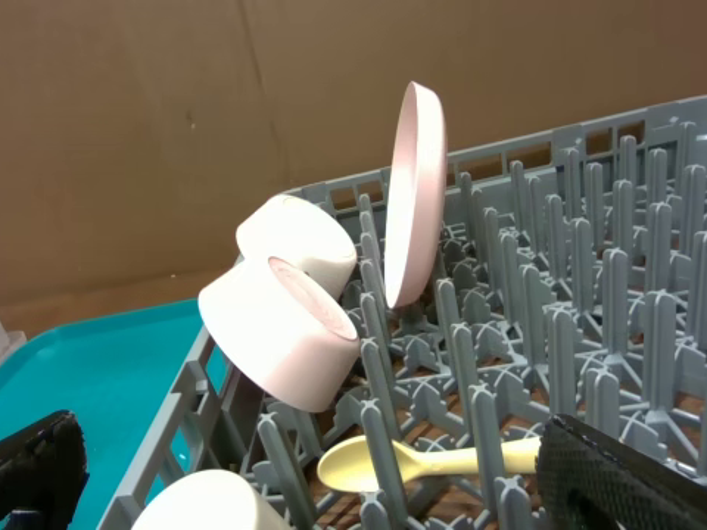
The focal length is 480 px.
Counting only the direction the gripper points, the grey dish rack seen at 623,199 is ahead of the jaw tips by 29.3cm.
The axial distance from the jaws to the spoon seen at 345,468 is 12.3cm.
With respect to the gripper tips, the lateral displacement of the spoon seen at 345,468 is 1.9cm to the right.
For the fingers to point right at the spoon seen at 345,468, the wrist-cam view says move down.
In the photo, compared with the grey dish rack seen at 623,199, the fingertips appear lower.
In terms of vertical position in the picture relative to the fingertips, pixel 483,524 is further down.
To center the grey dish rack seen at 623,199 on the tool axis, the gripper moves 24.8cm to the right and 4.0cm down.
